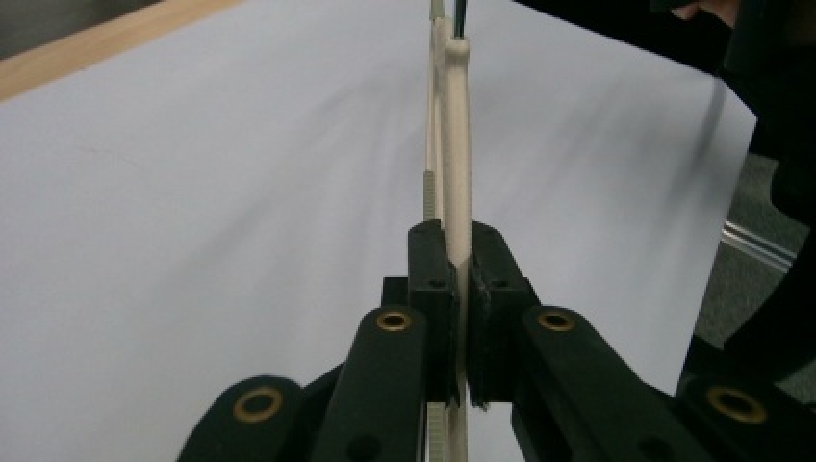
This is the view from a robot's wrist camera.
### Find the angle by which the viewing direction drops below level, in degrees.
53 deg

